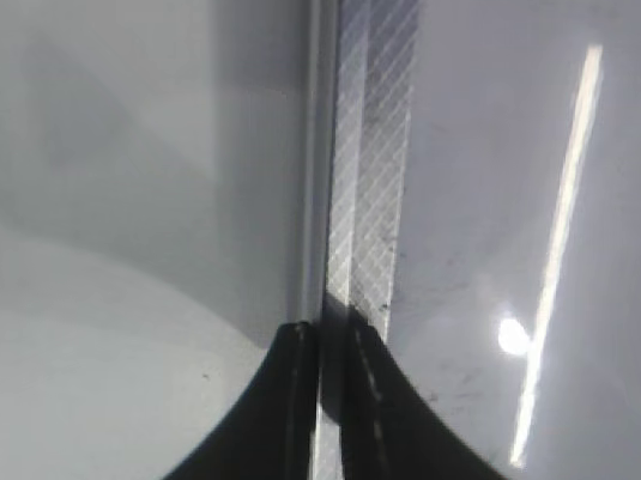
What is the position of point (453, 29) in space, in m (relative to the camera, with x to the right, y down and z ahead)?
(0.022, -0.036, 0.099)

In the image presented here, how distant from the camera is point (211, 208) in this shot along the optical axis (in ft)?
0.349

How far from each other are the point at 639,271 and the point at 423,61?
0.251ft

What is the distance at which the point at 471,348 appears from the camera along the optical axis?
0.131 metres

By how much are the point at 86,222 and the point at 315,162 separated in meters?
0.041

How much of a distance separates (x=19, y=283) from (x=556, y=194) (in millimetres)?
102

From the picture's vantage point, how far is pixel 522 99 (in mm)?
109

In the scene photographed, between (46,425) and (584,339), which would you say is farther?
(584,339)

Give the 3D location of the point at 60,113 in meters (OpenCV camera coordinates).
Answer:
(-0.041, -0.020, 0.091)

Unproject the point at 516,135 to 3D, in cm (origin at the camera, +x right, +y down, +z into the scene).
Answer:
(3.7, -2.0, 11.2)

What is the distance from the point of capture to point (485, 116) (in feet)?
0.354

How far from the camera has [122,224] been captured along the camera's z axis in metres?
0.102

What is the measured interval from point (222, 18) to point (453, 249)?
62 mm

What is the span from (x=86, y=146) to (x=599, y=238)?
10.5 centimetres

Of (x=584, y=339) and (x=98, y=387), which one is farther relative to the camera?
(x=584, y=339)

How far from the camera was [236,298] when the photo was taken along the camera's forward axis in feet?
0.380

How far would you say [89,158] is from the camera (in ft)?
0.314

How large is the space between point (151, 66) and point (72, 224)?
0.098 feet

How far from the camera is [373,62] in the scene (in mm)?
97

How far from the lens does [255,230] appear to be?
0.111 metres

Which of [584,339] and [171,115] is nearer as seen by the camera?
[171,115]
